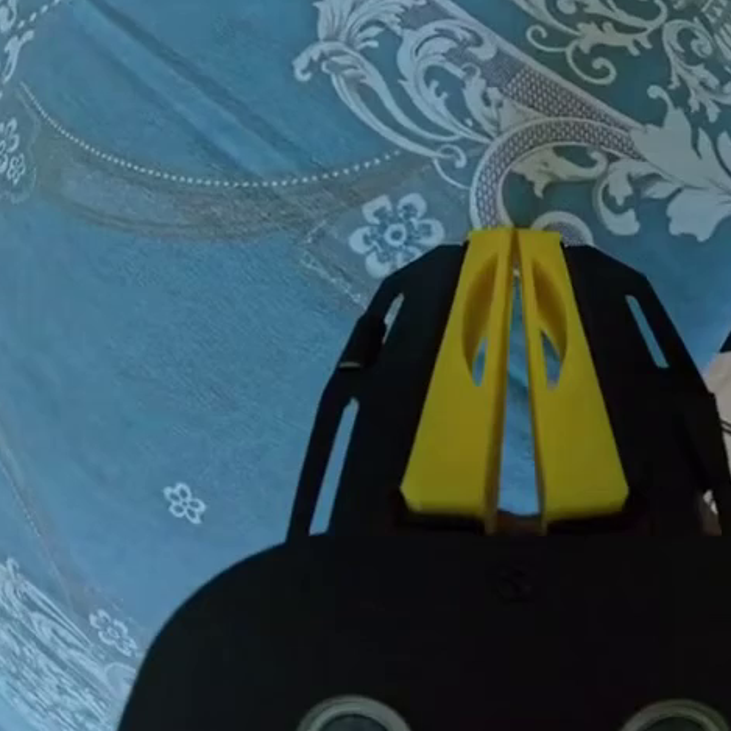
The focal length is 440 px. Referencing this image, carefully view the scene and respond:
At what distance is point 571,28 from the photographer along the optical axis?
0.19 m

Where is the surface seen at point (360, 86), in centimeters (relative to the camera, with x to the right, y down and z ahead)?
(-1.2, -15.6, 22.2)

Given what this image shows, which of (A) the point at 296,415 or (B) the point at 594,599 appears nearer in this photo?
(B) the point at 594,599

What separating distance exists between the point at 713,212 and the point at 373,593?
27.8 centimetres

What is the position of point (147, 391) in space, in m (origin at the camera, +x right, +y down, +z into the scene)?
(-0.145, 0.023, 0.287)

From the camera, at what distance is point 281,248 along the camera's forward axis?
9.80 inches

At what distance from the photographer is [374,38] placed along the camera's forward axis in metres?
0.21

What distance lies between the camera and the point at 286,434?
0.880ft

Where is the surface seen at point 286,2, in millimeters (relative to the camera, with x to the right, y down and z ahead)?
(-69, -216, 218)

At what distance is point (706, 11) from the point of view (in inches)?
6.52

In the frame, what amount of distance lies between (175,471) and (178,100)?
0.23 m

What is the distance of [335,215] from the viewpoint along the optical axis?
239 millimetres

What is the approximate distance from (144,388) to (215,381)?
2.29 inches

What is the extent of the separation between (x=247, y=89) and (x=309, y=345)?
0.16 m

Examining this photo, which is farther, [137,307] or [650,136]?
[137,307]

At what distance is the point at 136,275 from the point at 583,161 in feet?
0.94

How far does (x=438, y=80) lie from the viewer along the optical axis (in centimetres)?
21.4

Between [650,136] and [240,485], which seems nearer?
[650,136]

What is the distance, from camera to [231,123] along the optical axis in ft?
0.78

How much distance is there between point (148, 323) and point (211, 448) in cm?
8.5

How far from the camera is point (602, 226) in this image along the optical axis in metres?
0.21
